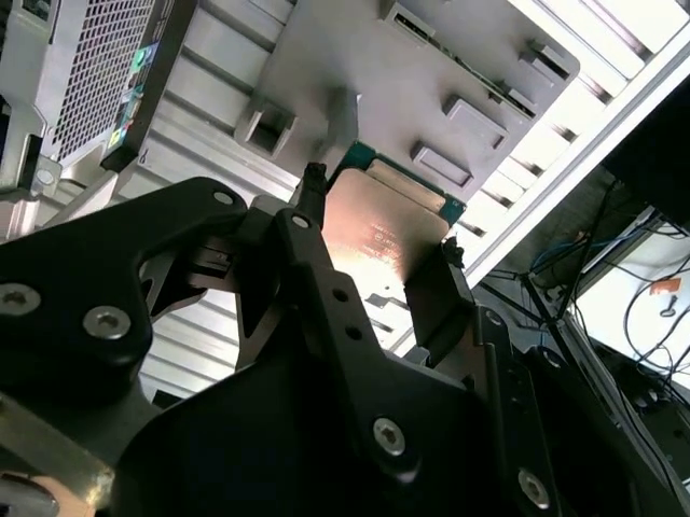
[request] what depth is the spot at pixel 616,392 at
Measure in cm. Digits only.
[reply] 110.7
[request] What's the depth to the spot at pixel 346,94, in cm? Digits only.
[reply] 34.2
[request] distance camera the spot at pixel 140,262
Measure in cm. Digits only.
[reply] 7.7
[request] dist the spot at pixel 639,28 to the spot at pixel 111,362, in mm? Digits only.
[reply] 425
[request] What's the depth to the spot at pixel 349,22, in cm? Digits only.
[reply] 32.5
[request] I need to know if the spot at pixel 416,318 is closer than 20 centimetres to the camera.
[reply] Yep
